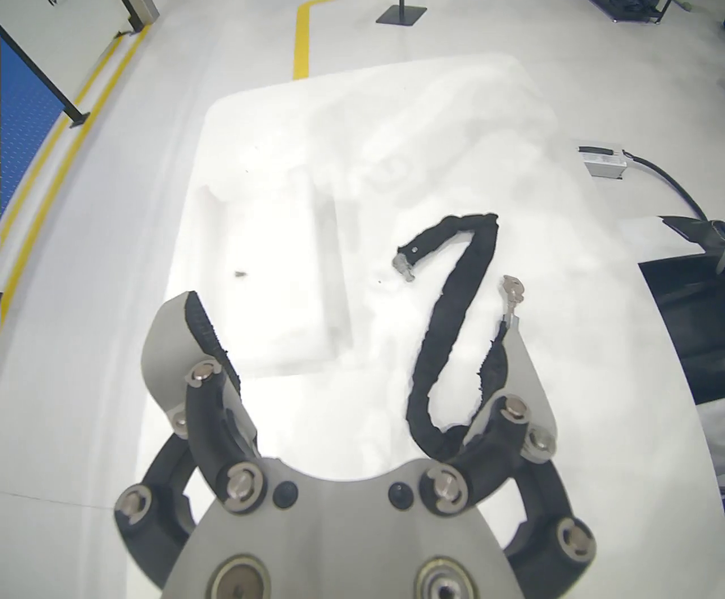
Please determine how far apart the small grey box at (604, 161) and point (115, 52) are. A rough figure will do.
roughly 386 cm
What's the camera-distance offset of point (307, 23) beyond point (526, 95)? A rough figure will do.
roughly 147 cm
Is the gap between the camera and point (111, 55) smaller than 500 cm? Yes or no?
yes
Is the small grey box at (604, 161) more distant from the camera than 200 cm? Yes or no?
no
How far does point (111, 55) sit from point (123, 187)? A rough figure will do.
roughly 205 cm
